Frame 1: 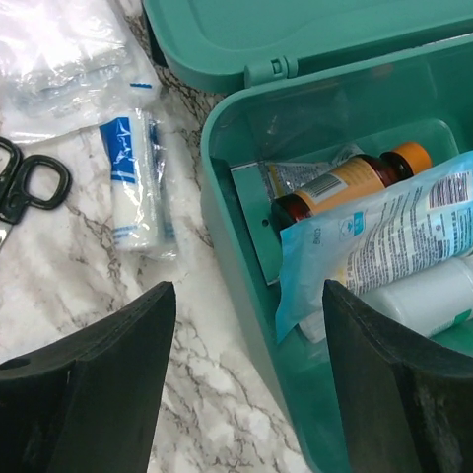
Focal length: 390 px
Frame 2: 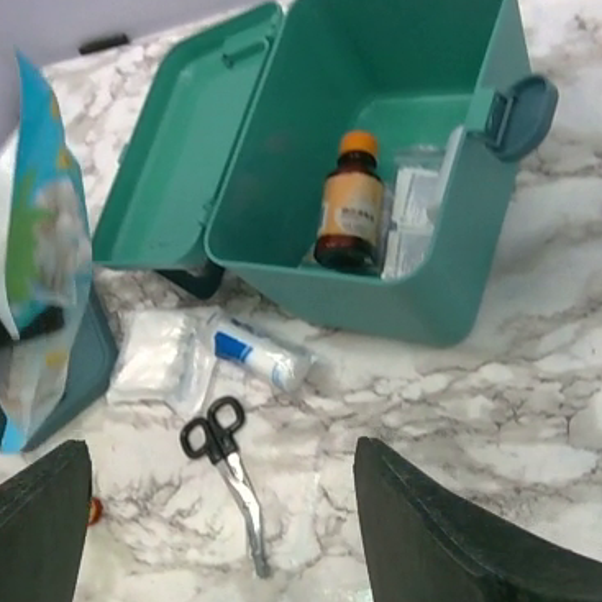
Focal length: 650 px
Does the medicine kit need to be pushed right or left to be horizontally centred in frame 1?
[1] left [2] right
1
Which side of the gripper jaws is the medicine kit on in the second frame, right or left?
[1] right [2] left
1
